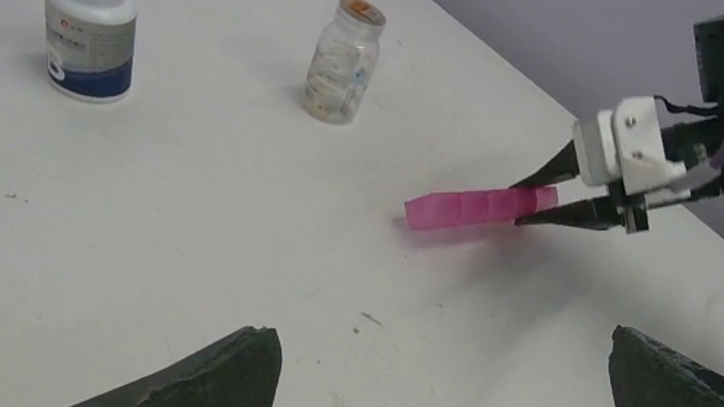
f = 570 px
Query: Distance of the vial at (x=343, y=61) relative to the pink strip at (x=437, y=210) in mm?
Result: Roughly 147 mm
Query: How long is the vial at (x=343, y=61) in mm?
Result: Roughly 101 mm
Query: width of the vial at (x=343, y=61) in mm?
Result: Roughly 49 mm
